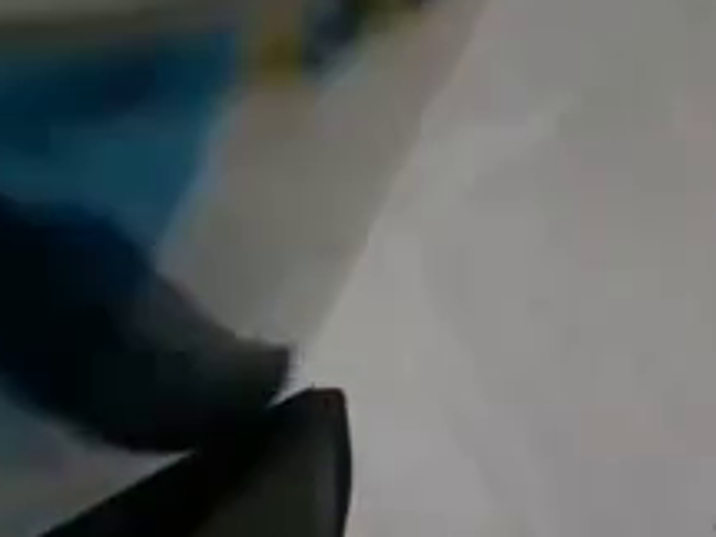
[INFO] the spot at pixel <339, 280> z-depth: 172 mm
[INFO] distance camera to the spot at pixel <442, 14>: 191 mm
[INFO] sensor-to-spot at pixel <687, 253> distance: 182 mm
